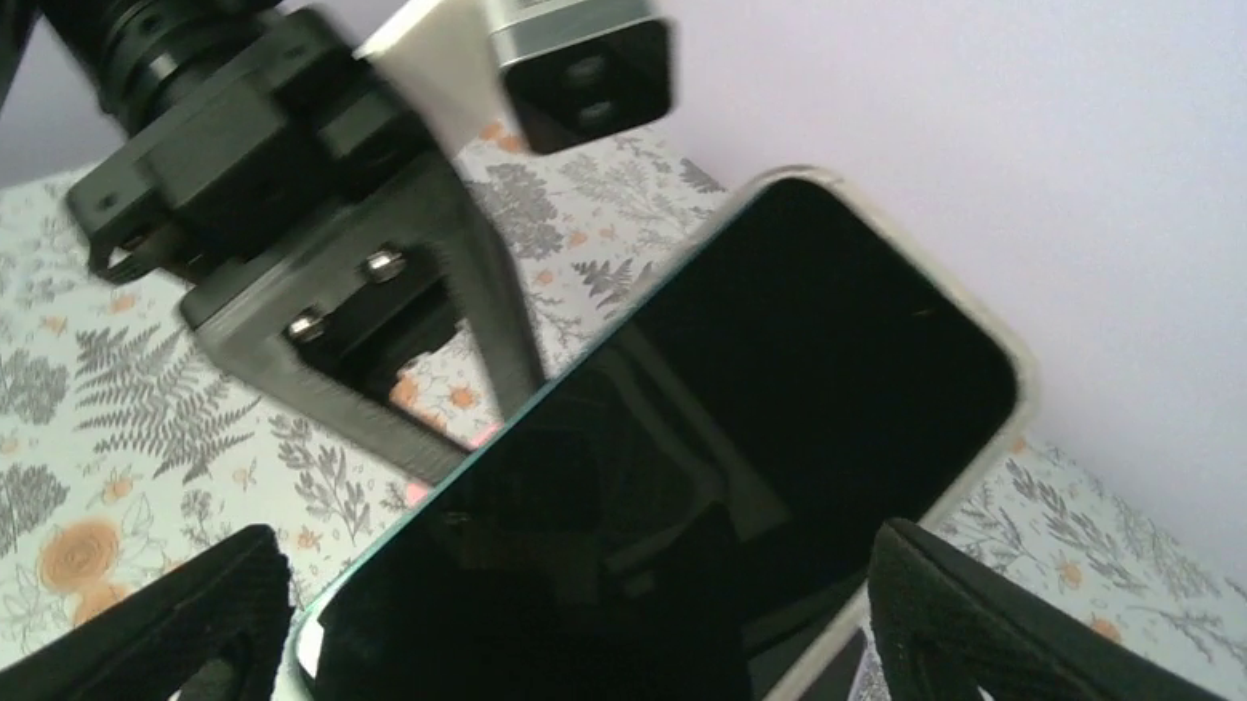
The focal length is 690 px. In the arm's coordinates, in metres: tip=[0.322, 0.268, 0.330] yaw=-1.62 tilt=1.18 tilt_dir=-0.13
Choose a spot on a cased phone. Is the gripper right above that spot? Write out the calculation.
Cased phone: at (631, 557)
Going straight down, the gripper lands at: (548, 653)
Error right in the picture ≈ 0.014 m
Error up in the picture ≈ 0.016 m
Picture right, in the arm's axes = (cos(yaw), sin(yaw)) = (cos(-1.62), sin(-1.62)) = (-0.049, -0.999)
Picture up, in the arm's axes = (-sin(yaw), cos(yaw)) = (0.999, -0.049)
Move = error right * picture right + error up * picture up = 0.014 * (-0.049, -0.999) + 0.016 * (0.999, -0.049) = (0.015, -0.015) m
Goal = tip + move = (0.322, 0.268) + (0.015, -0.015) = (0.337, 0.253) m
Length of the move = sqrt(0.015^2 + (-0.015)^2) = 0.021 m
Lined up (within 0.02 m)? 0.021 >= 0.02, so no
